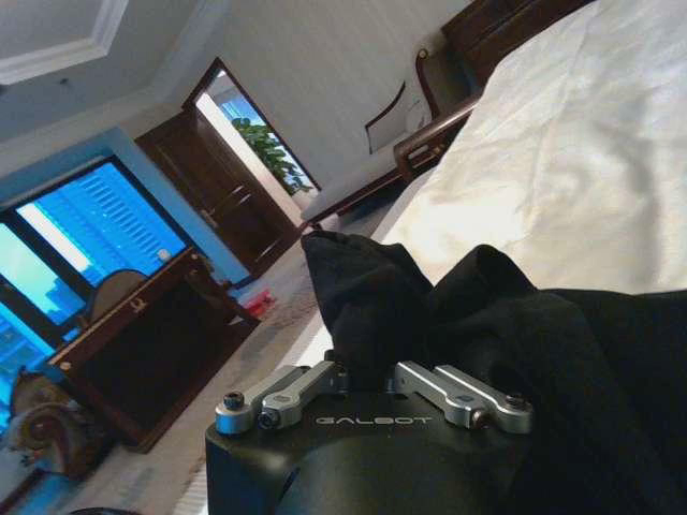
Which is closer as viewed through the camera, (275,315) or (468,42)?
(468,42)

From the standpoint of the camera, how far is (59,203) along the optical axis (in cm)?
423.4

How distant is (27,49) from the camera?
9.561 ft

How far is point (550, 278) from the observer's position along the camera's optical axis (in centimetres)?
30.2

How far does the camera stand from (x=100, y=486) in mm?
2666

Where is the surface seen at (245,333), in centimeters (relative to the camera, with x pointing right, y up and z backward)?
(-72.8, -55.8, -327.4)

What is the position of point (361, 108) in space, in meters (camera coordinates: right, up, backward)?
(0.203, 1.394, -3.839)

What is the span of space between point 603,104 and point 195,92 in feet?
15.581

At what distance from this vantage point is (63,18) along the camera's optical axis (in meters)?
2.888

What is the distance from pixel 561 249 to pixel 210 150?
16.190 feet

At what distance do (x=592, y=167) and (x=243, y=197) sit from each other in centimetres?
476.0

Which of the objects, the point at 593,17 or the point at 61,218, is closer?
the point at 593,17

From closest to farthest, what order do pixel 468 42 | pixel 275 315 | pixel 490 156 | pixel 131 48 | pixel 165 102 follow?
pixel 490 156 < pixel 468 42 < pixel 275 315 < pixel 131 48 < pixel 165 102

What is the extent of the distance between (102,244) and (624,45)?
4.770 metres

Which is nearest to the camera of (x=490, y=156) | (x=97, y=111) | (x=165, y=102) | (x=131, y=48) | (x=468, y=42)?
(x=490, y=156)

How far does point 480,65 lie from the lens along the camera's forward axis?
2.762 meters

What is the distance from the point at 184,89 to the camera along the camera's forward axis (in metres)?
4.566

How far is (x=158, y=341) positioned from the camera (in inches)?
113.78

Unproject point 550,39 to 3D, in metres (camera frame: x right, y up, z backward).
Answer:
(0.549, 0.580, -1.086)

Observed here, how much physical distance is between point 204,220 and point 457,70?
115.82 inches

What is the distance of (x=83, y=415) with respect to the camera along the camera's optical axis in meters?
2.897

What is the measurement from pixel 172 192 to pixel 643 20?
4484mm

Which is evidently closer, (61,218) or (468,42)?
(468,42)
